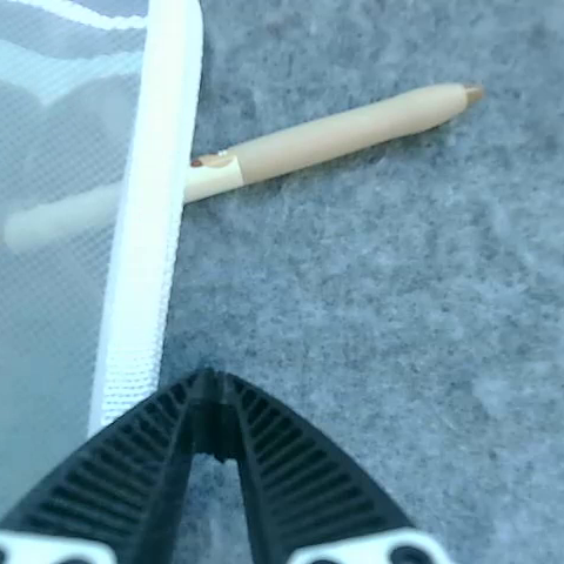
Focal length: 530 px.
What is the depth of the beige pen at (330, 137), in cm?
13.6
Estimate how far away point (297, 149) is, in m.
0.139
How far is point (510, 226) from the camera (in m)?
0.141
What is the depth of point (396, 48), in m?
0.151
